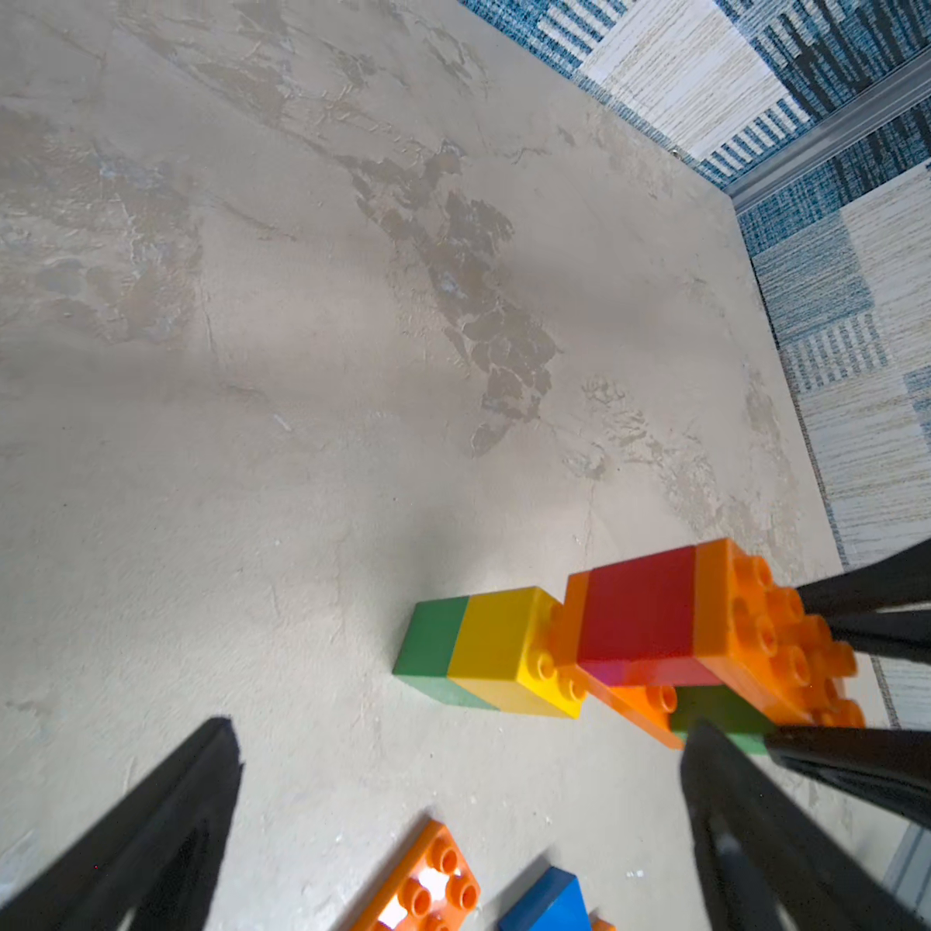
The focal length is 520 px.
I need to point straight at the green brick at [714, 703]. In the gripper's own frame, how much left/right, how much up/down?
78 millimeters to the right, 50 millimeters down

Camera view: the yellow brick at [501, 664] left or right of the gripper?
Right

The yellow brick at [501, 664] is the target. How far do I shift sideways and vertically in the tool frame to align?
12 millimeters to the right, 51 millimeters down

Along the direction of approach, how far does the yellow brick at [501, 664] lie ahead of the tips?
Approximately 64 millimeters

